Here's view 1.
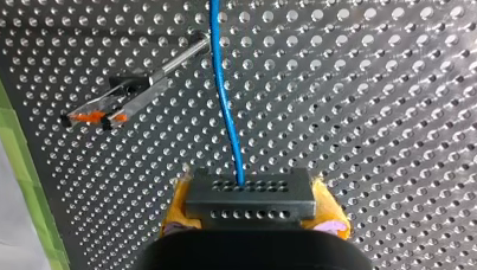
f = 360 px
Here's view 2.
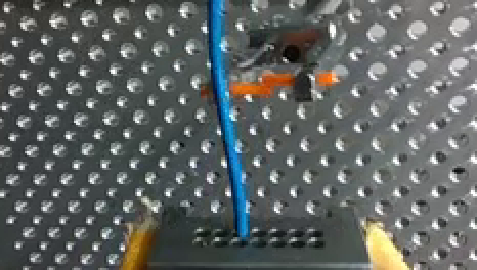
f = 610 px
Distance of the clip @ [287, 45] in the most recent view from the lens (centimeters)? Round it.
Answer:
I'd say 21 centimeters.
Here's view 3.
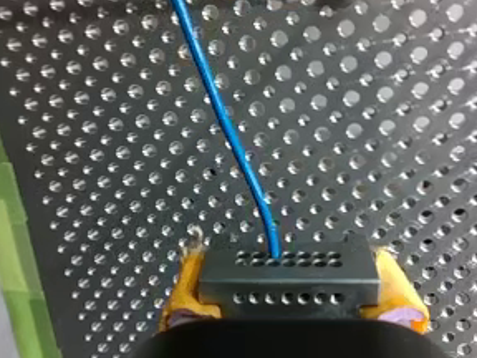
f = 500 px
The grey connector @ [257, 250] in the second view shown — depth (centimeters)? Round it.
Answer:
The grey connector @ [257, 250] in the second view shown sits about 11 centimeters away.
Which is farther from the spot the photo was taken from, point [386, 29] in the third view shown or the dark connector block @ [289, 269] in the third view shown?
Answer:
Point [386, 29] in the third view shown sits farther back.
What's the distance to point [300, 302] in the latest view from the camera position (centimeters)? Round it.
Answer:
Roughly 11 centimeters from the viewpoint.
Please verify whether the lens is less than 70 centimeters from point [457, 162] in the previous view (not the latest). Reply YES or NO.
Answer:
YES
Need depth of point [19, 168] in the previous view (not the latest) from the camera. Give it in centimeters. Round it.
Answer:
41 centimeters, roughly.
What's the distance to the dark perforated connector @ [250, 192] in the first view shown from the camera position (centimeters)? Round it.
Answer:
I'd estimate 12 centimeters.
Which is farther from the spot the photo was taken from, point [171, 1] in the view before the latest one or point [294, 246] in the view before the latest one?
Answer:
Point [171, 1] in the view before the latest one, it's more distant.
